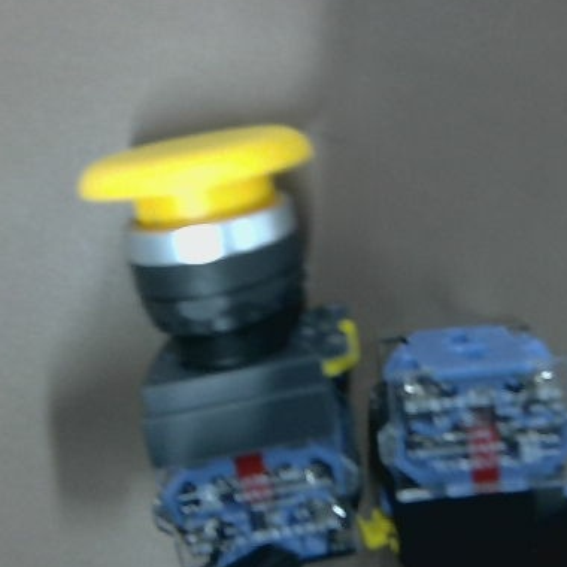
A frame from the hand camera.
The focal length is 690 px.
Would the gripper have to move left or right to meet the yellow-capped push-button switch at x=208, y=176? Looks like left.
